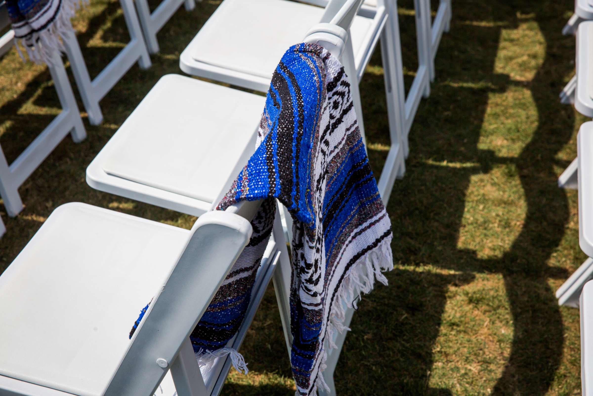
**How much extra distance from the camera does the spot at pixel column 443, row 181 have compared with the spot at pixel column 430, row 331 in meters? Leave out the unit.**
0.35

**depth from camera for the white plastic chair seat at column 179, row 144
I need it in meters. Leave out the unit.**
1.62

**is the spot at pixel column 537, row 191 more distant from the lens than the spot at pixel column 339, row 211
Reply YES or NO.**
YES

